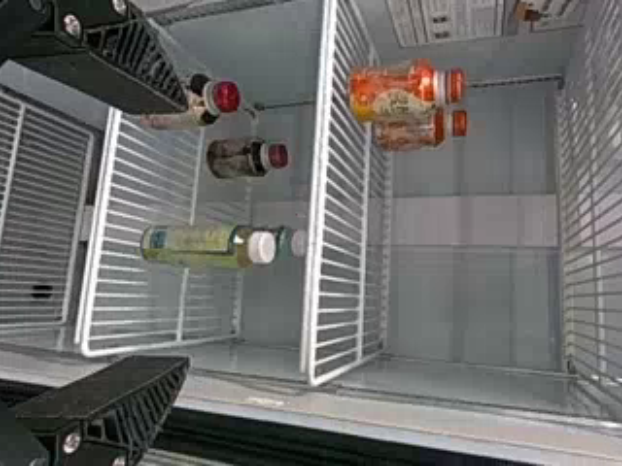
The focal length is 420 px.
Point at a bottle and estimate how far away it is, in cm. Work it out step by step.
Pixel: (226, 247)
Edge pixels: (207, 228), (207, 265)
Span in pixels = 265 − 228 = 37 px
Physical span ≈ 4.7 cm
Depth = focal length × physical span / span in pixels = 420 × 4.7 / 37 = 53.4 cm
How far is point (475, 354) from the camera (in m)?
0.679
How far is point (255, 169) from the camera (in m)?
0.676
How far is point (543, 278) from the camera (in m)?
0.665
